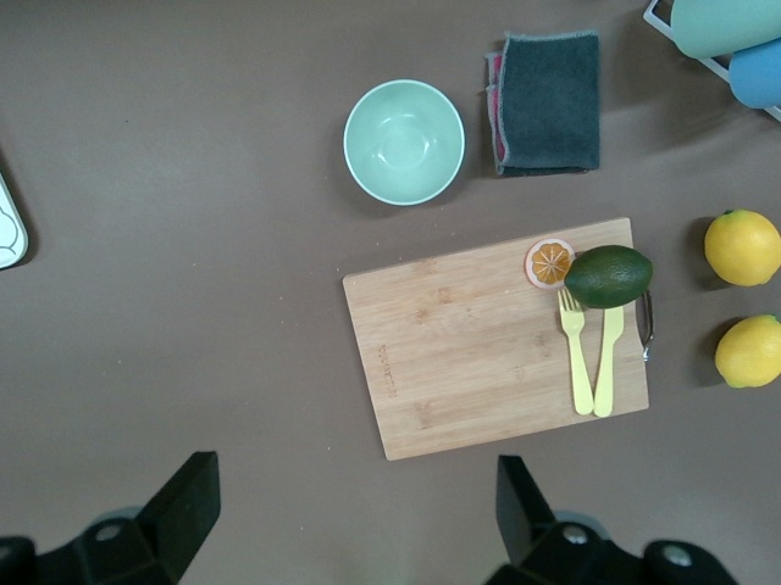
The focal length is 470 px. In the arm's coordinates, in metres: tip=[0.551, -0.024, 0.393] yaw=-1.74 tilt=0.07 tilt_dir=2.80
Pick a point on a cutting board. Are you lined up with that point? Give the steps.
Cutting board: pixel (494, 335)
Spot straight below the gripper: (384, 283)
Offset right in the image ≈ 0.128 m
Offset up in the image ≈ -0.063 m
Image right, in the arm's axes = (cos(yaw), sin(yaw)) = (cos(-1.74), sin(-1.74)) = (-0.168, -0.986)
Image up, in the arm's axes = (-sin(yaw), cos(yaw)) = (0.986, -0.168)
Move = offset right × image right + offset up × image up = 0.128 × (-0.168, -0.986) + (-0.063) × (0.986, -0.168) = (-0.084, -0.116) m
Goal = tip + move = (0.551, -0.024) + (-0.084, -0.116) = (0.467, -0.140) m
Distance to move = √((-0.084)² + (-0.116)²) = 0.143 m
Lined up (within 0.02 m)? 0.143 ≥ 0.02, so no
